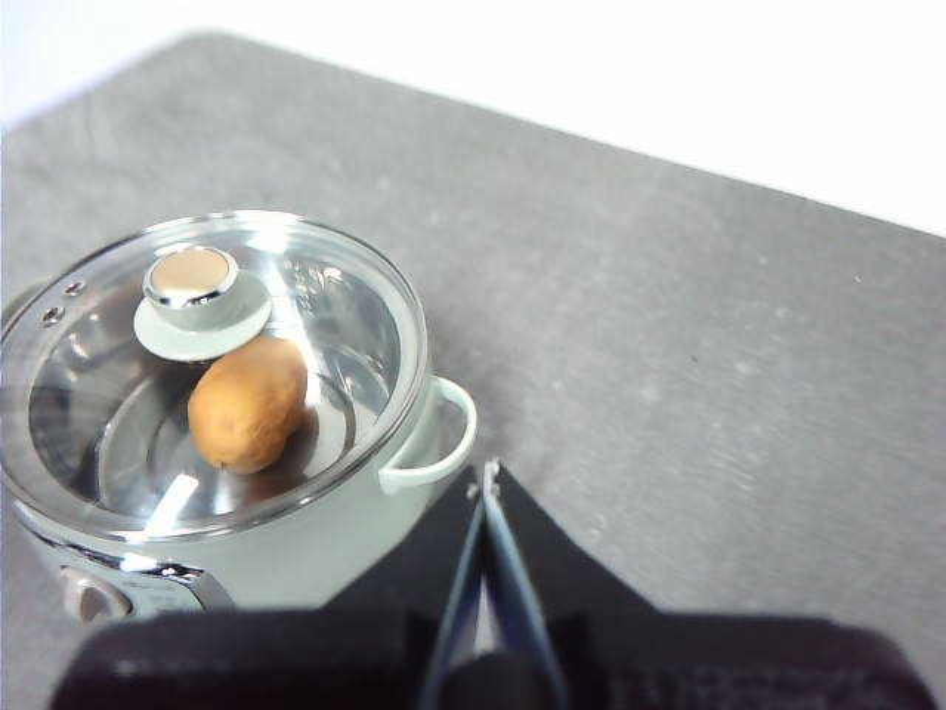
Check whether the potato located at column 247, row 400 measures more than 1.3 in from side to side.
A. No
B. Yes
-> B
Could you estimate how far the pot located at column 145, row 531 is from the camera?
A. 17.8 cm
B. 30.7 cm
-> B
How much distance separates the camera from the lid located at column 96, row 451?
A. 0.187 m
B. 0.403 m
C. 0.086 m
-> B
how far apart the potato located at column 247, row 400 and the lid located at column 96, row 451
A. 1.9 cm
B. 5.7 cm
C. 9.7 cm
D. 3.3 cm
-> C
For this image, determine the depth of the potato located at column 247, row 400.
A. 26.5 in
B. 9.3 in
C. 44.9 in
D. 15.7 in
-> D
